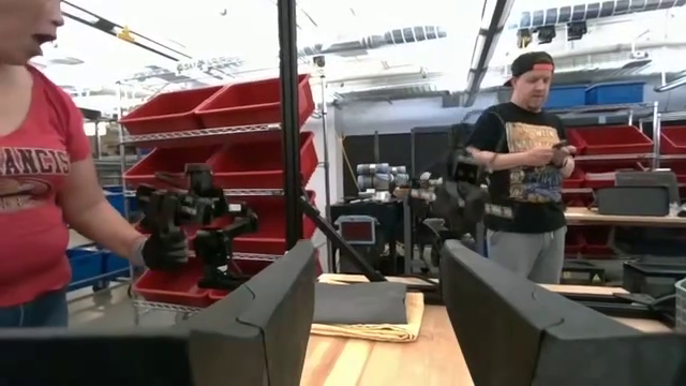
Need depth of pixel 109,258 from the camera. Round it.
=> about 2.7m
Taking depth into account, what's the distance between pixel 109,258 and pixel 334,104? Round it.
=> about 3.0m
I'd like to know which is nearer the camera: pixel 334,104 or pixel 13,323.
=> pixel 13,323
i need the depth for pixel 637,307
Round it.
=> about 0.7m
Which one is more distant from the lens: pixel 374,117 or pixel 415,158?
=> pixel 374,117
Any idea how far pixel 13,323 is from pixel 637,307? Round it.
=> about 1.2m
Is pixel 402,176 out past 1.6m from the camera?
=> yes
